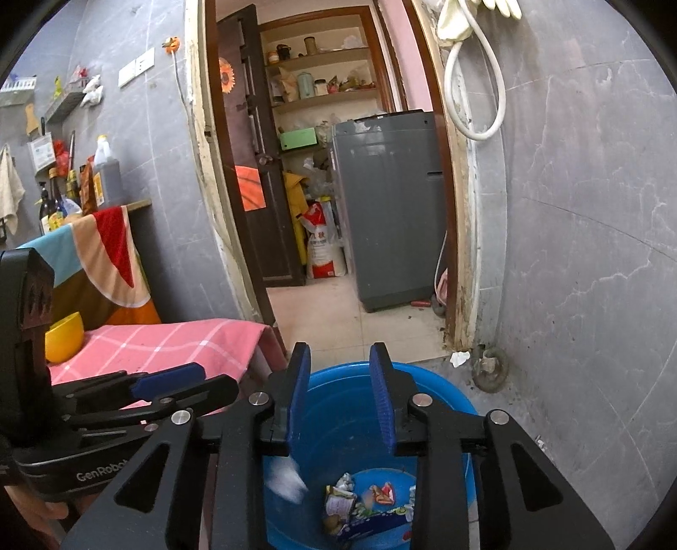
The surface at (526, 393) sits 571 mm from the camera.
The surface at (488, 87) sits 476 mm from the camera.
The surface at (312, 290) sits 1569 mm from the camera.
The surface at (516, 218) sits 583 mm from the camera.
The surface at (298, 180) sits 1509 mm from the camera.
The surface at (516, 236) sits 602 mm from the camera.
